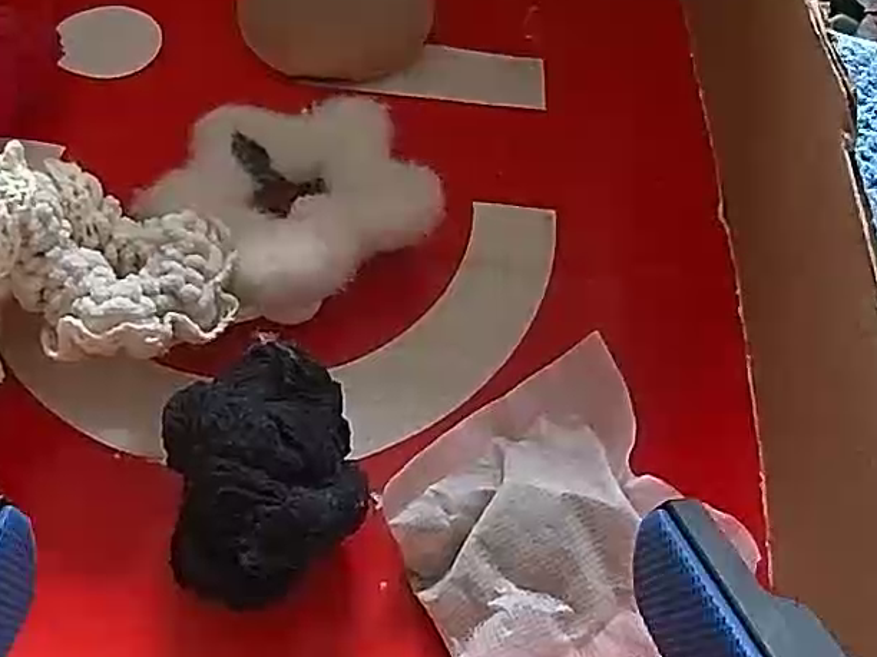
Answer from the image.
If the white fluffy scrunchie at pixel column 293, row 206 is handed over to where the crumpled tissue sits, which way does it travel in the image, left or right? Right.
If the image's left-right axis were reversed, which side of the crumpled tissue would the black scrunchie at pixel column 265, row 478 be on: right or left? Right.
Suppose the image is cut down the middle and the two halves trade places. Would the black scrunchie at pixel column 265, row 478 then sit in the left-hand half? No.
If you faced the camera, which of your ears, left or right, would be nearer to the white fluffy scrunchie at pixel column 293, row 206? Right.
